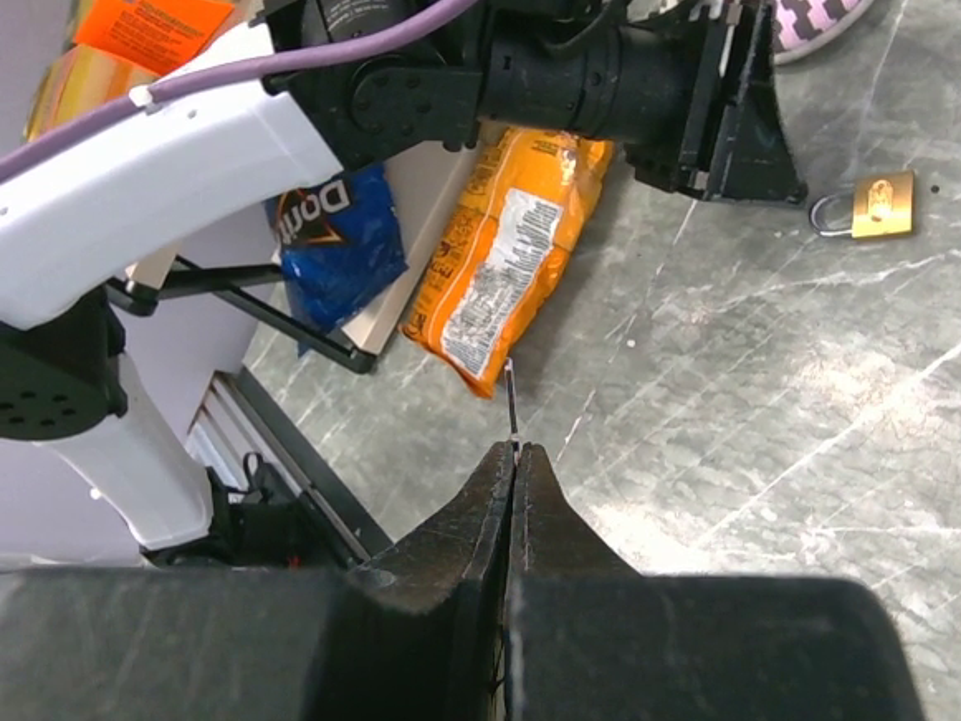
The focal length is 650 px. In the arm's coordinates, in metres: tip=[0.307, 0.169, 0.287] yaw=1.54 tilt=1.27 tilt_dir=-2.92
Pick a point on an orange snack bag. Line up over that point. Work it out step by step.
Orange snack bag: at (505, 257)
Spot straight below the gripper: (844, 531)
Gap right in the image ≈ -0.217 m
Gap up in the image ≈ 0.219 m
Image right, in the arm's axes = (cos(yaw), sin(yaw)) = (cos(1.54), sin(1.54)) = (0.031, 1.000)
Image up, in the arm's axes = (-sin(yaw), cos(yaw)) = (-1.000, 0.031)
Move = gap right · image right + gap up · image up = -0.217 · (0.031, 1.000) + 0.219 · (-1.000, 0.031) = (-0.226, -0.210) m
New position = tip + move = (0.307, 0.169) + (-0.226, -0.210) = (0.081, -0.041) m
Distance to move = √((-0.226)² + (-0.210)²) = 0.309 m
Already lined up (within 0.02 m)? 0.309 ≥ 0.02, so no
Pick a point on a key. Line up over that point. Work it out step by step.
Key: at (511, 407)
Spot straight below the gripper: (844, 531)
Gap right in the image ≈ -0.234 m
Gap up in the image ≈ 0.105 m
Image right, in the arm's axes = (cos(yaw), sin(yaw)) = (cos(1.54), sin(1.54)) = (0.031, 1.000)
Image up, in the arm's axes = (-sin(yaw), cos(yaw)) = (-1.000, 0.031)
Move = gap right · image right + gap up · image up = -0.234 · (0.031, 1.000) + 0.105 · (-1.000, 0.031) = (-0.112, -0.231) m
New position = tip + move = (0.307, 0.169) + (-0.112, -0.231) = (0.195, -0.062) m
Distance to move = √((-0.112)² + (-0.231)²) = 0.257 m
Already lined up (within 0.02 m)? 0.257 ≥ 0.02, so no
